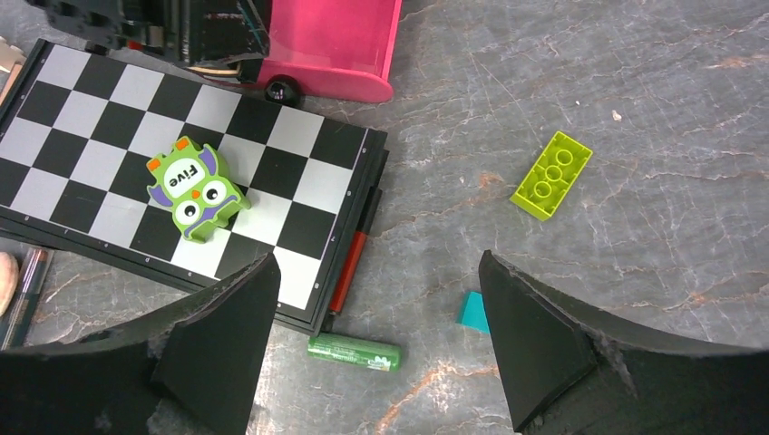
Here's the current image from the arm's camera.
How far is the tube @ <354, 352> from where the fingertips are? [cm] Roughly is fine. Digits only. Answer: 16
From fingertips to the owl block @ <195, 188>, what's the distance? [cm] Roughly is fine. Digits only. Answer: 19
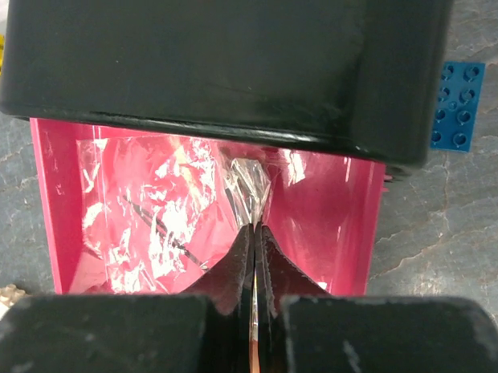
How far is the blue brick @ <458, 105> from where the fingertips are? [cm] Roughly is fine. Digits only. Answer: 19
From fingertips to the pink box @ <53, 208>, what's the distance? [cm] Roughly is fine. Digits only. Answer: 12
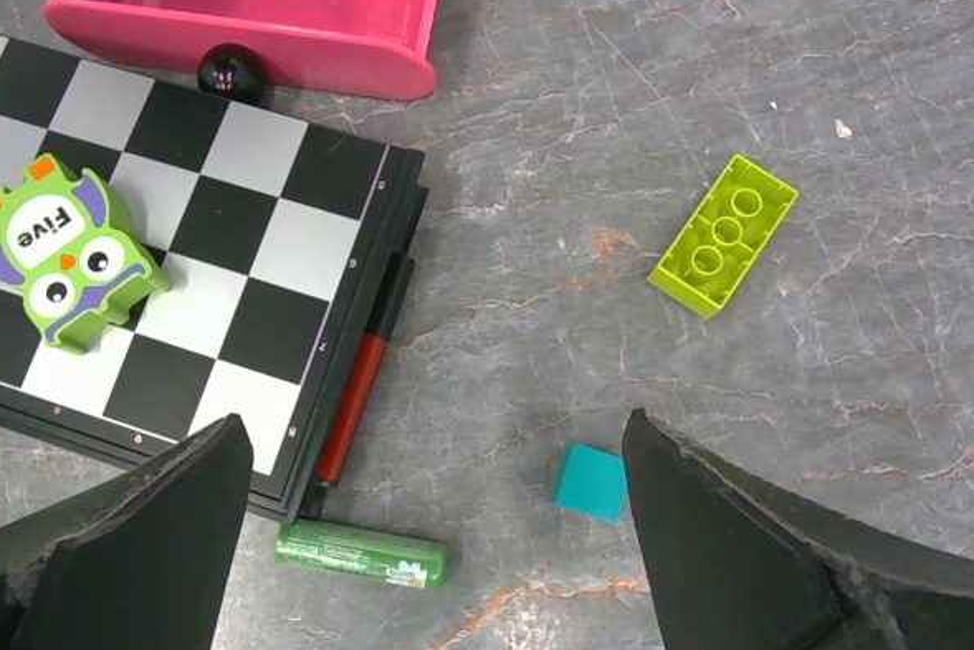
How far is the red pencil @ <354, 402> from where the fingertips are? [cm] Roughly is fine. Digits only. Answer: 15
From fingertips to the teal block @ <591, 482>, what's the distance? [cm] Roughly is fine. Digits only. Answer: 15
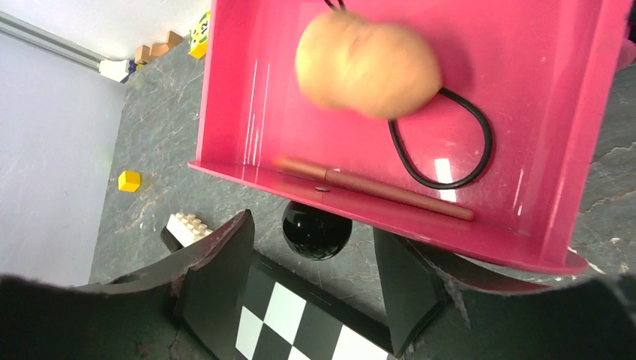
How far is the brown pencil @ <375, 187> from where the fingertips are? [cm] Roughly is fine. Digits only. Answer: 3
From fingertips to the peach sponge @ <367, 58>, what's the distance? [cm] Roughly is fine. Digits only. Answer: 7
